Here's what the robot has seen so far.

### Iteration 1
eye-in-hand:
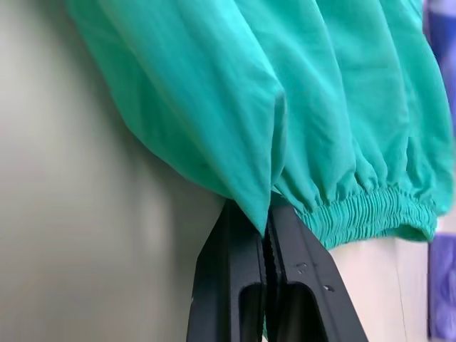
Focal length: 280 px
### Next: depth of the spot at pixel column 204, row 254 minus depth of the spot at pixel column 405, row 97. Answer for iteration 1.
-7.5 cm

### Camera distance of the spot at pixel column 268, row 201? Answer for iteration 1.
7.0 cm


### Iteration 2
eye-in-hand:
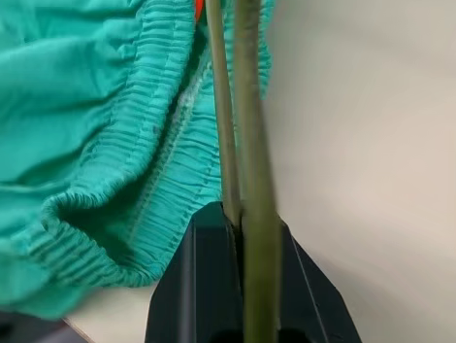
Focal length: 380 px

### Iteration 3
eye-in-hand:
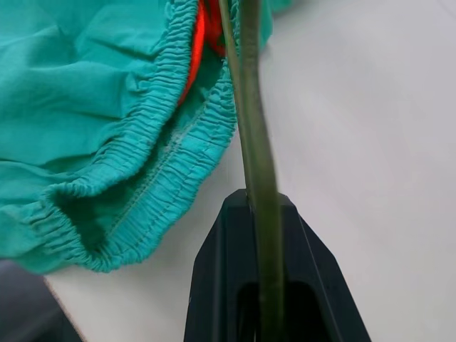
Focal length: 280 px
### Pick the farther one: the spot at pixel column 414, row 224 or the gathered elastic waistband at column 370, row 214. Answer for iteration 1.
the spot at pixel column 414, row 224

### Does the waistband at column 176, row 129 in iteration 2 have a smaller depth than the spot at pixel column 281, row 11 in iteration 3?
yes

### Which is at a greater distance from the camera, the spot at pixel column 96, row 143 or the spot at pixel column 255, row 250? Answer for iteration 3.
the spot at pixel column 96, row 143

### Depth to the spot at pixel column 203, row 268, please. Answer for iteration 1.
6.2 cm

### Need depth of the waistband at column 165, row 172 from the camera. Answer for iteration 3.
10.2 cm

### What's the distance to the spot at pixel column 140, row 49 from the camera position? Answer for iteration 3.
11.5 cm

